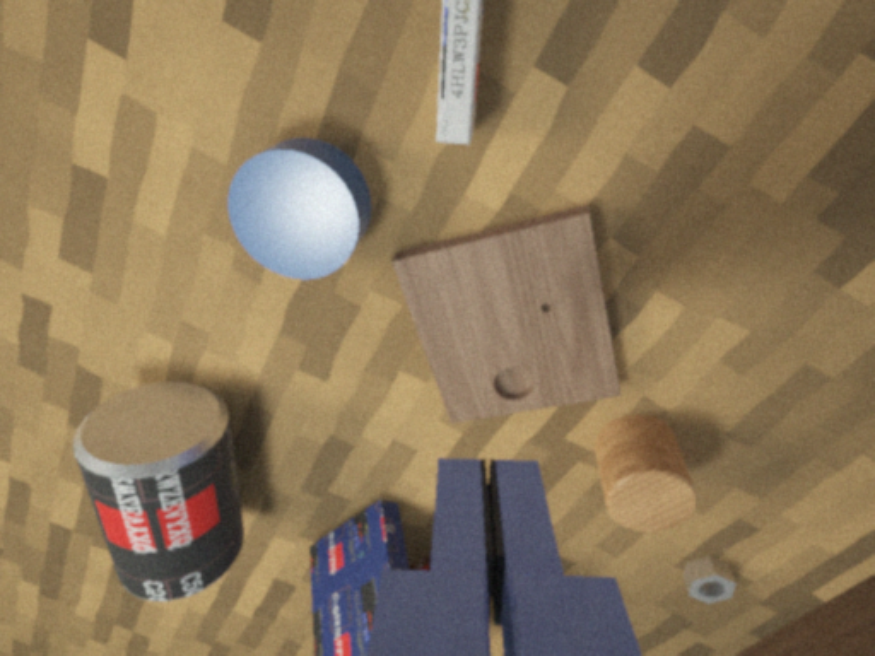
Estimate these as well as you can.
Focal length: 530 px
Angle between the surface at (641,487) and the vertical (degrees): 90°
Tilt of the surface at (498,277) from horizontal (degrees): 0°
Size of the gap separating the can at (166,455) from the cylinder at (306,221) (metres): 0.10m
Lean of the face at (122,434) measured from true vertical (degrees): 0°
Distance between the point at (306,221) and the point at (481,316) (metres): 0.09m
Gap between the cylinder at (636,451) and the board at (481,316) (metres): 0.02m
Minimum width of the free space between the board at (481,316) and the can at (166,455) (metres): 0.12m
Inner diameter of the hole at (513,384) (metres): 0.02m
